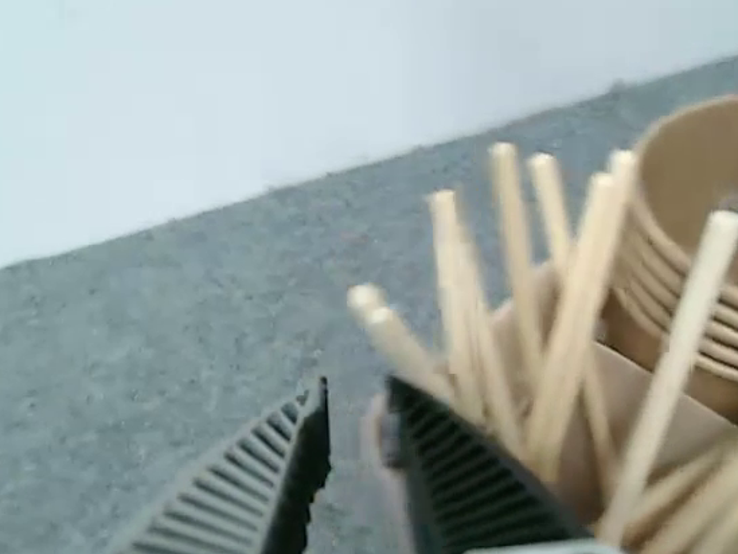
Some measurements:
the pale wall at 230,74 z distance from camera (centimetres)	40.3
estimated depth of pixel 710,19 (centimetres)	47.1
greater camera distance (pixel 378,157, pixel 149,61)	pixel 378,157
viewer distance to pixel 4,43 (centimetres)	37.4
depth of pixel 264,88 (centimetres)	41.1
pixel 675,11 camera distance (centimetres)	45.9
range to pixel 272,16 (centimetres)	40.1
